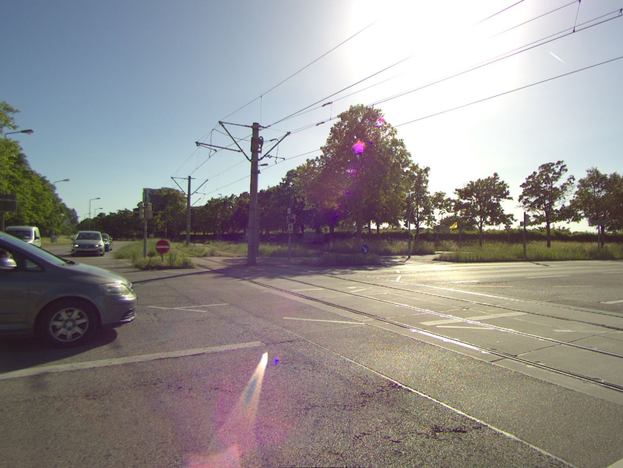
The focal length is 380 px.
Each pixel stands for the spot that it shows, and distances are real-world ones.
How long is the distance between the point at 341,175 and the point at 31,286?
2875 centimetres

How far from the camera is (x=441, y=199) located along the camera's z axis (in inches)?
2056

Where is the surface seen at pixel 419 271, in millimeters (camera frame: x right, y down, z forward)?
(4646, 1551, 16348)

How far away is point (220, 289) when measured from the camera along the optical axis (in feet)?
33.1

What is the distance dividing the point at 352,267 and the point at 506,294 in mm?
8339

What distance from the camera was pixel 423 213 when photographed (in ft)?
180

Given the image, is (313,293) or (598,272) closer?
(313,293)

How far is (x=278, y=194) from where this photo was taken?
61428 millimetres

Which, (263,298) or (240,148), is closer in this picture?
(263,298)

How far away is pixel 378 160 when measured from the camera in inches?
1210

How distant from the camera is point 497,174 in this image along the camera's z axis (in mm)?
46017

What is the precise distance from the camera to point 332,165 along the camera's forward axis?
1285 inches

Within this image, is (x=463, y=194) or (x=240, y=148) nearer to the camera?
(x=240, y=148)

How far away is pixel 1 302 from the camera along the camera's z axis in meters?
4.87

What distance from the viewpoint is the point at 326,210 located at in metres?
54.7

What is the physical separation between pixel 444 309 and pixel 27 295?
23.4 ft

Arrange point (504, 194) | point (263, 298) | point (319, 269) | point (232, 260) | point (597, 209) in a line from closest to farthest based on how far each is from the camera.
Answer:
1. point (263, 298)
2. point (319, 269)
3. point (232, 260)
4. point (504, 194)
5. point (597, 209)

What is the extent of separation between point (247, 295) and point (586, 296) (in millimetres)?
9024

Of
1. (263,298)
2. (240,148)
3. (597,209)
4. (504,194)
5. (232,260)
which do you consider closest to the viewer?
(263,298)

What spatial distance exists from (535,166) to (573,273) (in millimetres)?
37905

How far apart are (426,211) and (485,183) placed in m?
7.66

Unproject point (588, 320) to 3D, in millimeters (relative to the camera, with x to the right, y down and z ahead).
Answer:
(5351, 1609, 7215)

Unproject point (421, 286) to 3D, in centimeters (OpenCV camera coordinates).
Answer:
(334, 153, 1149)
